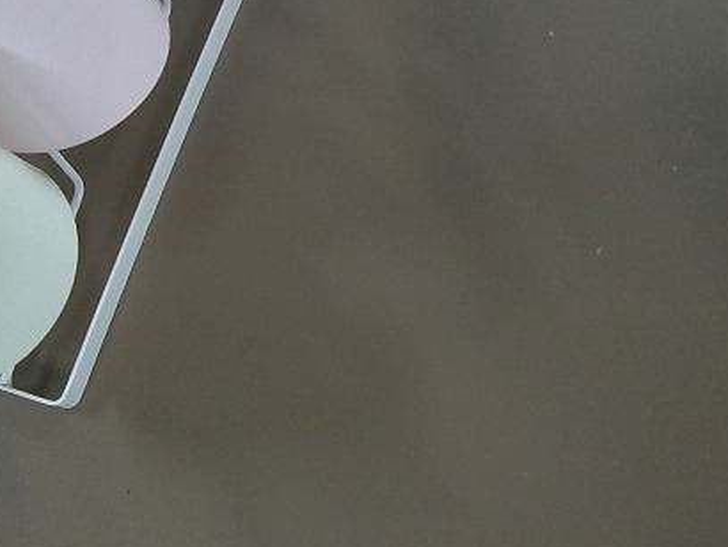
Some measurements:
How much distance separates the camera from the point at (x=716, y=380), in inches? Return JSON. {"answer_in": 12.3}
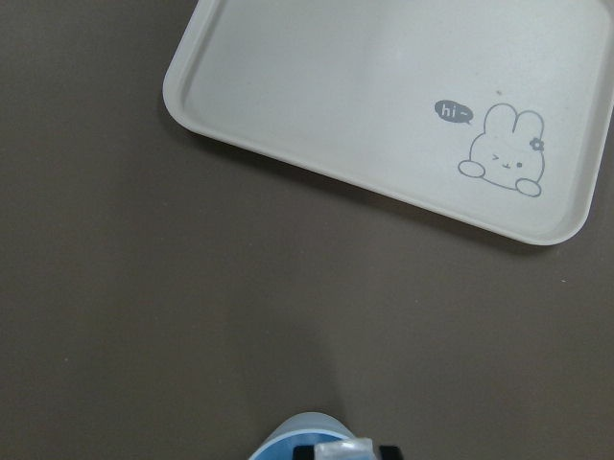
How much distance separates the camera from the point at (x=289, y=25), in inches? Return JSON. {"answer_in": 13.3}
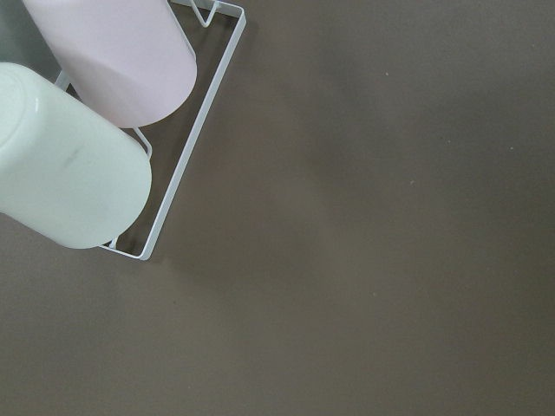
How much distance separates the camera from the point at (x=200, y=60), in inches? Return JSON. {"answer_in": 13.9}
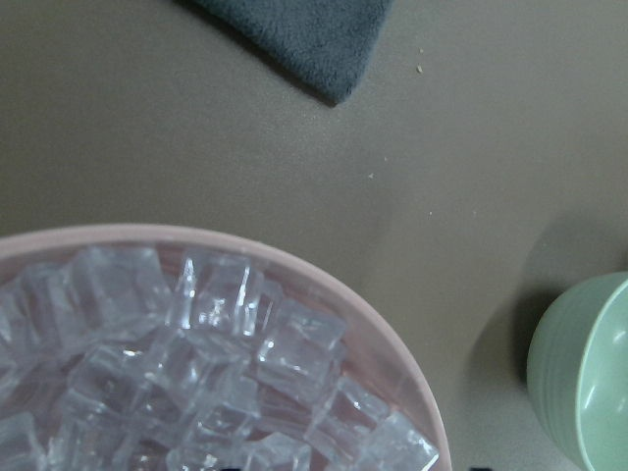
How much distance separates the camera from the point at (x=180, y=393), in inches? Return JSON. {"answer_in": 5.6}
